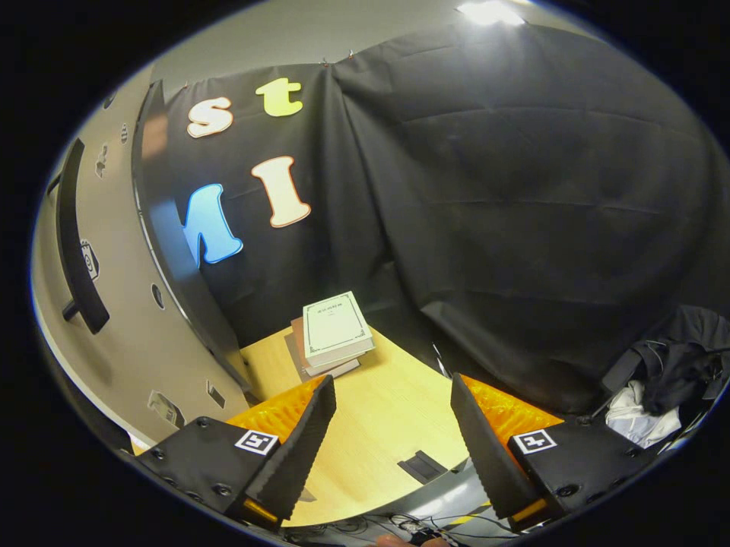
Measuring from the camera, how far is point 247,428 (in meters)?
0.077

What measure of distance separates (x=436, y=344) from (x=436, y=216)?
64.5cm

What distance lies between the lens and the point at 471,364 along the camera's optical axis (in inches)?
36.95

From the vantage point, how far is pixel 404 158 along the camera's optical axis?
770mm

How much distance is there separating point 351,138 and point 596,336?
126.0cm

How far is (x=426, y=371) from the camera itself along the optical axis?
547 millimetres

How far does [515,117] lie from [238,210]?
3.044 ft

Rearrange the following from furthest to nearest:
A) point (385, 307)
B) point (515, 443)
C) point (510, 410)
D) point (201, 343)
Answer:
point (385, 307) → point (201, 343) → point (510, 410) → point (515, 443)

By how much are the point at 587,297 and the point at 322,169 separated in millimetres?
1079

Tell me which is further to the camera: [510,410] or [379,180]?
[379,180]

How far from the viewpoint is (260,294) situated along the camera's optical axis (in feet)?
2.686

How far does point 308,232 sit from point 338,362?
55.5 centimetres

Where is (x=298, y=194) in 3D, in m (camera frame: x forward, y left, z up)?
(0.845, 0.255, 0.332)

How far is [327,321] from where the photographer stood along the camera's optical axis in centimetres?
62.1

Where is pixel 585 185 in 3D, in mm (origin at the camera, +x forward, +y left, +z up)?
(404, -579, 280)

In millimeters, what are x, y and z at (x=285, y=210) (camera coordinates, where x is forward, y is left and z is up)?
(824, 292, 256)

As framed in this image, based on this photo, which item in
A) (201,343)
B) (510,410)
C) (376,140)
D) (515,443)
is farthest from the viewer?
(376,140)

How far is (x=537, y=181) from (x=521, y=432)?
0.709 meters

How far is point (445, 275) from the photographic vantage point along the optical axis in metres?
0.862

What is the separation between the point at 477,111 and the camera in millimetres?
515

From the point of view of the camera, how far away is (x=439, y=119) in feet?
2.004

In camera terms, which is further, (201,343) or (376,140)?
(376,140)
